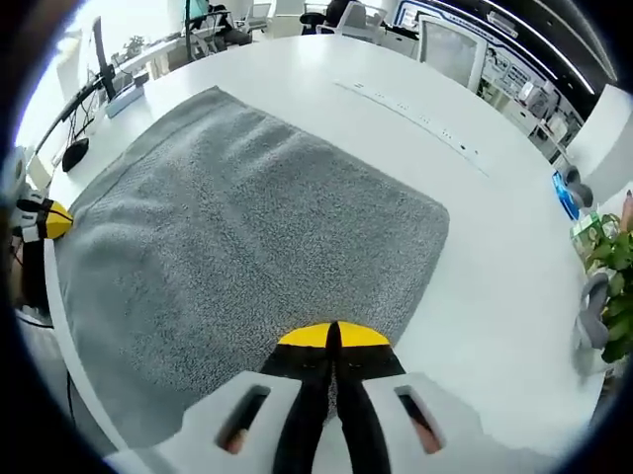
Depth of the spot at pixel x=212, y=295 from the viewer?
=> about 0.111m
Given the spot at pixel x=429, y=261 and the spot at pixel x=438, y=80, return the one closer to the camera.
=> the spot at pixel x=429, y=261
the spot at pixel x=355, y=318 or the spot at pixel x=485, y=267 nearer to camera
=> the spot at pixel x=355, y=318
Report the point-to-point distance between the spot at pixel x=212, y=295 and the spot at pixel x=485, y=267.
=> about 0.227m
Between the spot at pixel x=429, y=261 and the spot at pixel x=336, y=276, how far is it?
=> about 0.068m
The spot at pixel x=276, y=96 and the spot at pixel x=355, y=318: distance?
=> about 0.286m
How much distance separates the camera from the spot at pixel x=276, y=96?
=> about 0.243m
